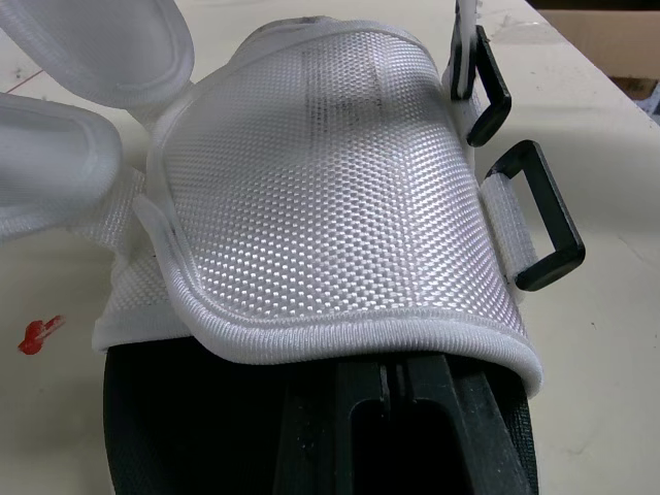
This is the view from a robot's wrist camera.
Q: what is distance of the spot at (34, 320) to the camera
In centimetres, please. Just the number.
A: 11.8
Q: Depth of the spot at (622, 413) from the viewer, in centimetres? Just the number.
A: 9.4
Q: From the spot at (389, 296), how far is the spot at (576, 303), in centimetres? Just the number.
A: 8.2
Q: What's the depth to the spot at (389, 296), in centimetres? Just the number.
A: 6.5
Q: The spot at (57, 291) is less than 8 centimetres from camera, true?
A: no
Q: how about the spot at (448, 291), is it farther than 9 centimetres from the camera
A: no
